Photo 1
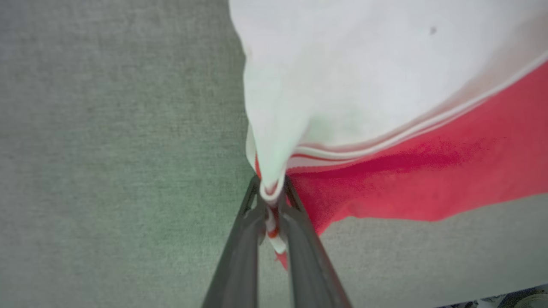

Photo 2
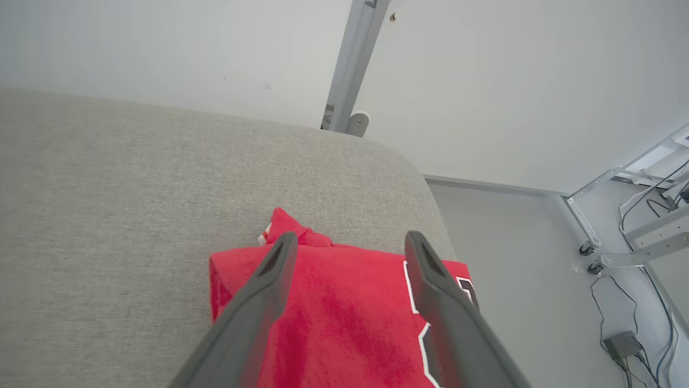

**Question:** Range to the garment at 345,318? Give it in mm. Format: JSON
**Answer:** {"answer_mm": 187}

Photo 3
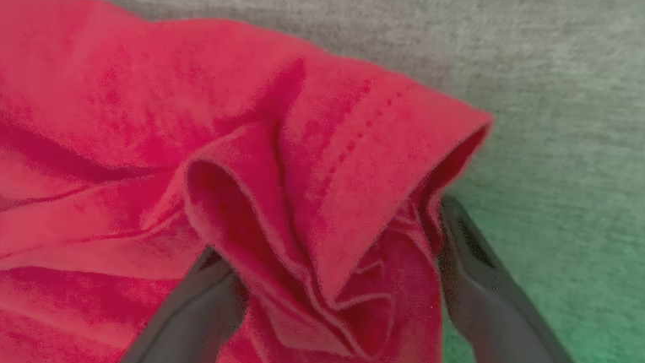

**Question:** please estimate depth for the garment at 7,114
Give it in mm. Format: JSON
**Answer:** {"answer_mm": 116}

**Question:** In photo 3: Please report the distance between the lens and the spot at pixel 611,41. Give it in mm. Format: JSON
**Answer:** {"answer_mm": 71}

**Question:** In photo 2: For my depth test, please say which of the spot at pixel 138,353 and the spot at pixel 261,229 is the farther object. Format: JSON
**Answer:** {"answer": "spot at pixel 261,229"}

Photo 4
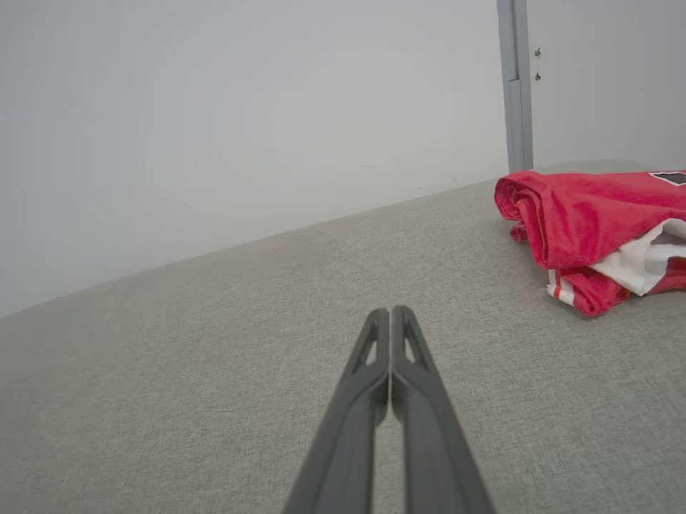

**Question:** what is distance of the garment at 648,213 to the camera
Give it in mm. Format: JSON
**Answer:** {"answer_mm": 210}

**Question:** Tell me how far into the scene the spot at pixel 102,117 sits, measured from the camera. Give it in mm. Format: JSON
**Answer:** {"answer_mm": 602}

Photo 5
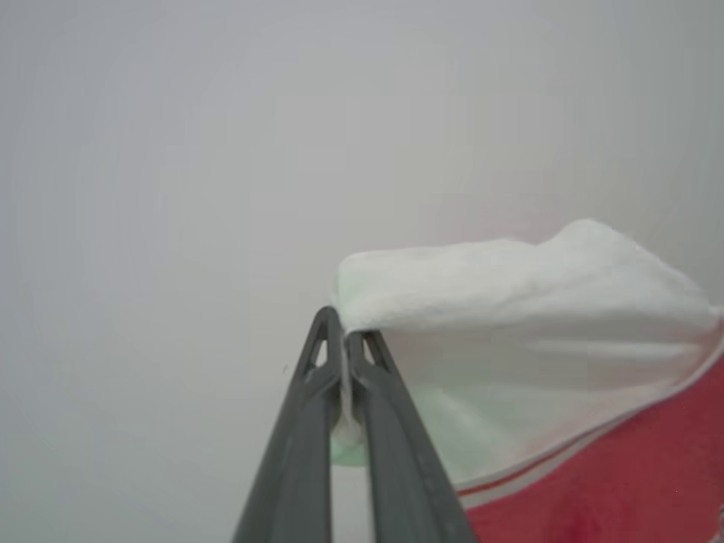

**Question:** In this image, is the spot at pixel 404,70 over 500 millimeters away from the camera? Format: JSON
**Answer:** {"answer": false}

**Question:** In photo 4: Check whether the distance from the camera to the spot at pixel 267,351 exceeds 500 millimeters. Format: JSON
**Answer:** {"answer": false}

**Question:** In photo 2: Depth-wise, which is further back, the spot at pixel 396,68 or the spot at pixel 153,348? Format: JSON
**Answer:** {"answer": "spot at pixel 396,68"}

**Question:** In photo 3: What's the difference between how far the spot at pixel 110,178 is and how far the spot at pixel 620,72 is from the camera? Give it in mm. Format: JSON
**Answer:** {"answer_mm": 40}

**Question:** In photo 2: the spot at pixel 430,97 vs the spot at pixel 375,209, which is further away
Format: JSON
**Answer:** {"answer": "spot at pixel 430,97"}

